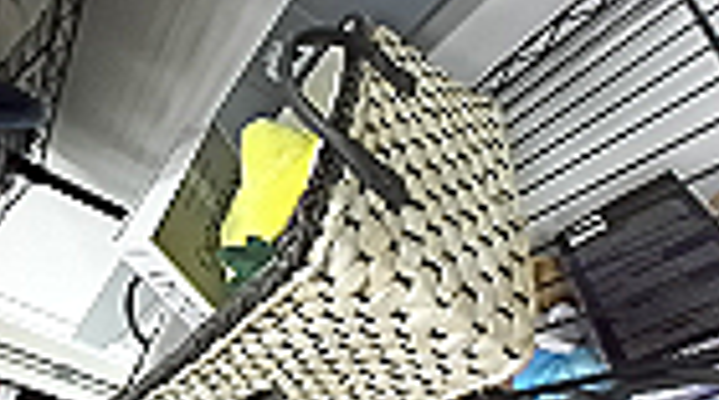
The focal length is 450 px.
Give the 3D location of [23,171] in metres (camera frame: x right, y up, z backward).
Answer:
(-0.560, 0.047, -0.726)

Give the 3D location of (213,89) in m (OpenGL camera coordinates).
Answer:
(-0.208, 0.157, -0.629)

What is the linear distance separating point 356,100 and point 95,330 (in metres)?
1.388

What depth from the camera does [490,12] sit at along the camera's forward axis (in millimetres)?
491

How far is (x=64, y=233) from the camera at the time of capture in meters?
0.989

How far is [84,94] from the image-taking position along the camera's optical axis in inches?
26.77

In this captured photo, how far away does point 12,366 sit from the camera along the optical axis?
87.57 inches

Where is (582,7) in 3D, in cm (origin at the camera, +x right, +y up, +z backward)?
(23.8, 20.6, -48.0)

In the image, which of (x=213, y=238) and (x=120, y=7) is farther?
(x=120, y=7)

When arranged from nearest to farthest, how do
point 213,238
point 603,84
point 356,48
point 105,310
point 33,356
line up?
point 356,48
point 213,238
point 603,84
point 105,310
point 33,356

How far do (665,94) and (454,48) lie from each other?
256 millimetres

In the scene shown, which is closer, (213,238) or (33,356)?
(213,238)

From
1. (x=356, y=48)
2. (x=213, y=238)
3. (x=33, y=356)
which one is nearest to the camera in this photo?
(x=356, y=48)

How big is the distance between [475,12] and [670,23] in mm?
207

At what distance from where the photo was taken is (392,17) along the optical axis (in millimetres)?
466

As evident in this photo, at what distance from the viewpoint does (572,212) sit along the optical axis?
622mm

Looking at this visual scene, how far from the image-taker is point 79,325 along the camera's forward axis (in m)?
1.367

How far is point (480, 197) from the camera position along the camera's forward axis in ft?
1.090

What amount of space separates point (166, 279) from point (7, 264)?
1.092m

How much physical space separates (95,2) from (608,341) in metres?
0.726

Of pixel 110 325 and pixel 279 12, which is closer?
pixel 279 12

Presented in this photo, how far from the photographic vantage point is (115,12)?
564 mm

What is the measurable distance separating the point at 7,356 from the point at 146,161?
7.250 ft
